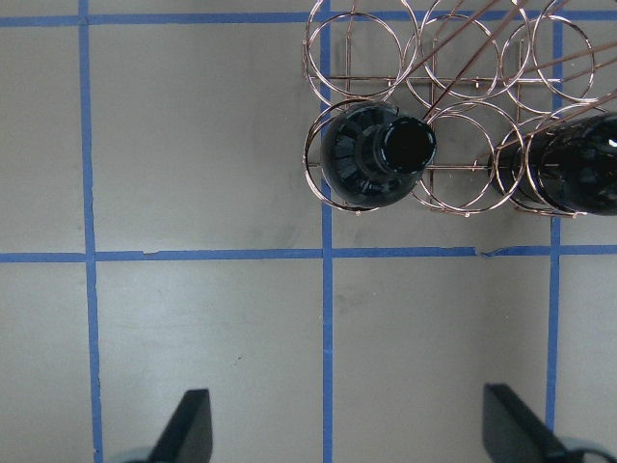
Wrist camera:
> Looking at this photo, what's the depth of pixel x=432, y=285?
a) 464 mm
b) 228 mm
a
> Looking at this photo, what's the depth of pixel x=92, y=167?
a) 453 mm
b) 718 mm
a
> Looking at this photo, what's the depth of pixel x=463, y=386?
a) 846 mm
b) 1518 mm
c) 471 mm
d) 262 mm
c
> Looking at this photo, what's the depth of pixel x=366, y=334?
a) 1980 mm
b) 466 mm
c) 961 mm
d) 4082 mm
b
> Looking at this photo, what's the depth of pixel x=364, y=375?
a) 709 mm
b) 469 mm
b
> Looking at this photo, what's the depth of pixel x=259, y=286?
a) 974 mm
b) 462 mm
b
